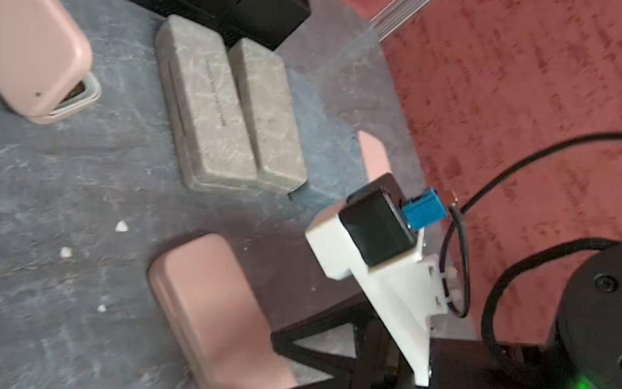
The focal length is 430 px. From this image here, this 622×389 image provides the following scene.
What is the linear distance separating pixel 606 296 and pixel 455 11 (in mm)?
844

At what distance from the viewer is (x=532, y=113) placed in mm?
798

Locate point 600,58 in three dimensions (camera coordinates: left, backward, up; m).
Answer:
(-0.437, -0.751, 0.190)

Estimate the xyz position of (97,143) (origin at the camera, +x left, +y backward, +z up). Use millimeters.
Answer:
(173, -335, 38)

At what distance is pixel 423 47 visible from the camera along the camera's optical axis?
3.094 ft

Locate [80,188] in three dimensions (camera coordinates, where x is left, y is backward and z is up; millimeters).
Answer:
(174, -308, 4)

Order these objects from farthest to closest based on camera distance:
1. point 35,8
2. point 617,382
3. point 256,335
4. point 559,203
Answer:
point 559,203 > point 256,335 > point 35,8 > point 617,382

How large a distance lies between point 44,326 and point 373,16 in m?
0.90

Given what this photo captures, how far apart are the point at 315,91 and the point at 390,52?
482mm

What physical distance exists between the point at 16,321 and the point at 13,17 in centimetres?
17.6

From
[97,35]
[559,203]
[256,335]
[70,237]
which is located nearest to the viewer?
[70,237]

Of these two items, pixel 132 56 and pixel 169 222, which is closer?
pixel 169 222

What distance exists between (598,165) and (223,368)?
2.202ft

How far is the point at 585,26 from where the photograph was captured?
770 mm

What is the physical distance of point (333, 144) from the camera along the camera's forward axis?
1.805 feet

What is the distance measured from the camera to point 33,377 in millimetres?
233

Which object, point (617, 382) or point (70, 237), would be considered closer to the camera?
point (617, 382)

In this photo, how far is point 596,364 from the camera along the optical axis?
0.15 metres

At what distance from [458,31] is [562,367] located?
83.6 cm

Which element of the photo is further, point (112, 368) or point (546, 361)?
point (112, 368)

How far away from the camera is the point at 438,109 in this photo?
35.60 inches

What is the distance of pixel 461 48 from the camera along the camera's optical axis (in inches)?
35.11

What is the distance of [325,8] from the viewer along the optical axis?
79.8 centimetres
